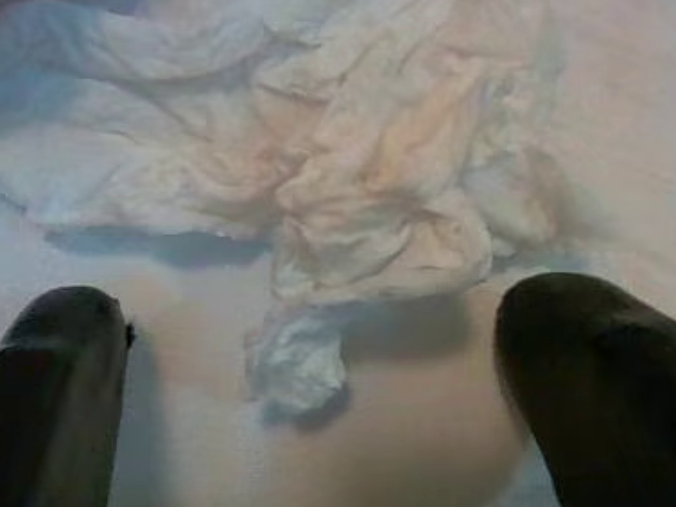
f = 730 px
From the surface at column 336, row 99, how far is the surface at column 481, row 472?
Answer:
2.2 in.
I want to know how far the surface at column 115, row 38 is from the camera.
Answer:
4.6 in.
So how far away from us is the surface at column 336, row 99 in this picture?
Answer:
4.2 in.
